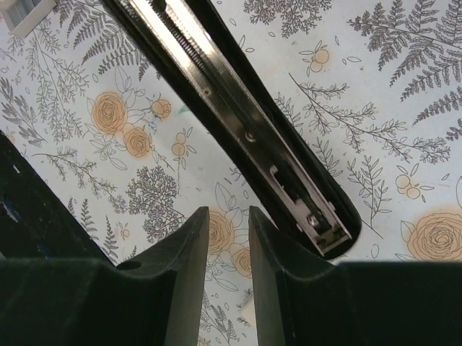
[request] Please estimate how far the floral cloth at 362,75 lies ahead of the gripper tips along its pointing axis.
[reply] Close to 3.9 inches.
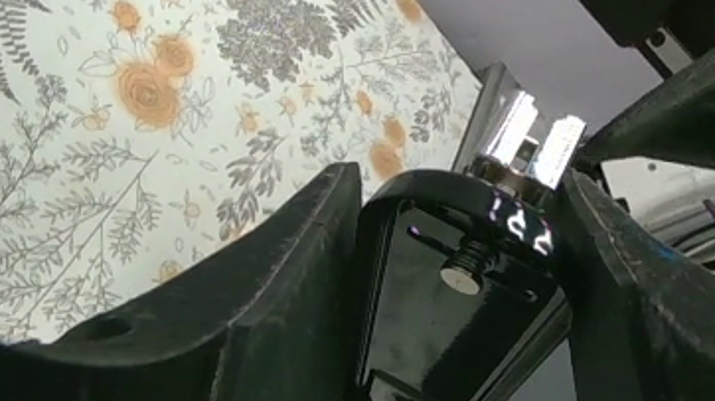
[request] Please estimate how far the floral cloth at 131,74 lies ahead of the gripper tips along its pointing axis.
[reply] Close to 8.9 inches.
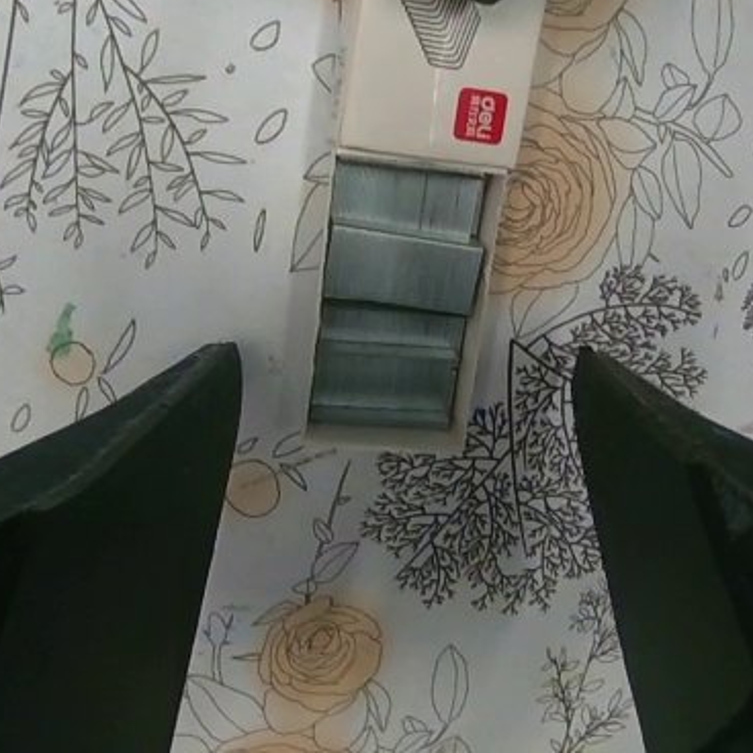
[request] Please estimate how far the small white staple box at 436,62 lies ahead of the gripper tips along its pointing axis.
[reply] Close to 1.0 inches.
